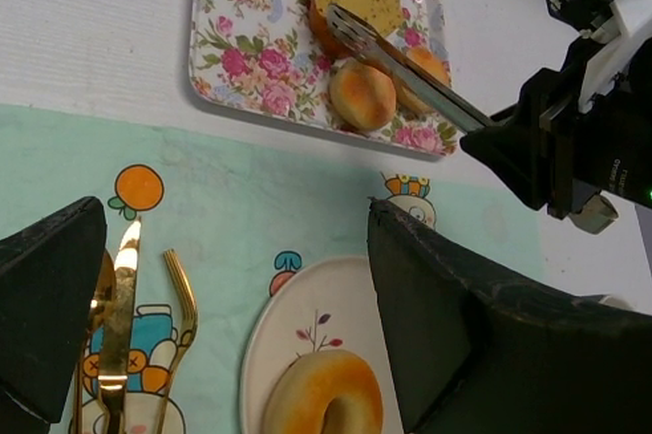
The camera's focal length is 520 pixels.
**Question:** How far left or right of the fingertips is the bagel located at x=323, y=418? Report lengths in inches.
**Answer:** 2.1in right

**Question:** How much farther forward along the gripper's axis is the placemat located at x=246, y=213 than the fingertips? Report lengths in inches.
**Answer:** 5.5in

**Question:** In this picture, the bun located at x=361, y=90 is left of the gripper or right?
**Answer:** right

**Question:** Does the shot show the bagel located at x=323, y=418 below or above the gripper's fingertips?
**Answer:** below

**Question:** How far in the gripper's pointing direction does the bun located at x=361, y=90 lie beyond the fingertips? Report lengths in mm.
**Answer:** 251mm

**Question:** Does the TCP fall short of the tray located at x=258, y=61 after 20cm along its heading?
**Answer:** yep

